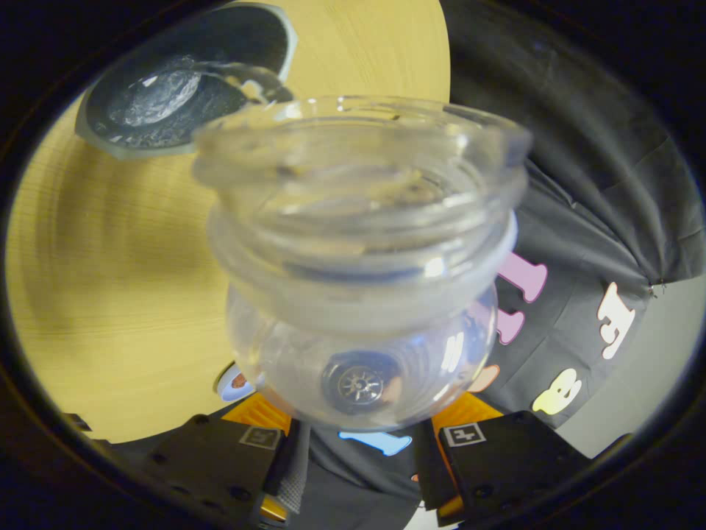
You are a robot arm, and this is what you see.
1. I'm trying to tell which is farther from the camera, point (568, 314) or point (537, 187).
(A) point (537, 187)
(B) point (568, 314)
A
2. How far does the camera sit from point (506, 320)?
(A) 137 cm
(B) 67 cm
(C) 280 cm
B
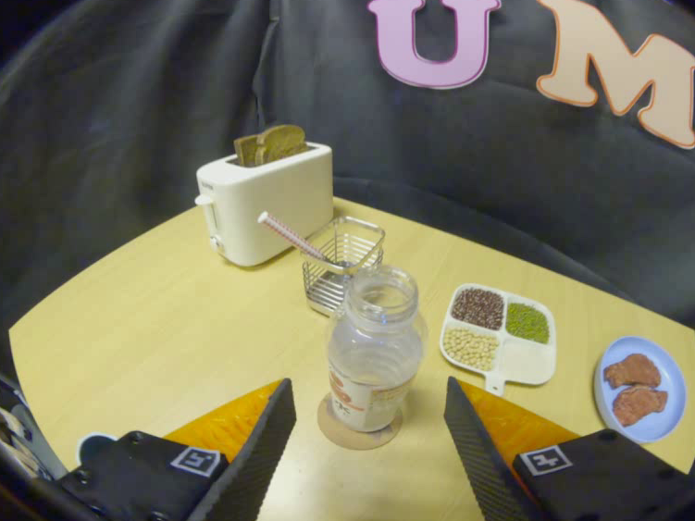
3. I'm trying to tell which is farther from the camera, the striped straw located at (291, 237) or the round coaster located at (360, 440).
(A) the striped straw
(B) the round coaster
A
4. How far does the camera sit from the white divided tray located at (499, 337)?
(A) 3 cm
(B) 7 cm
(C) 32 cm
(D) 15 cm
C
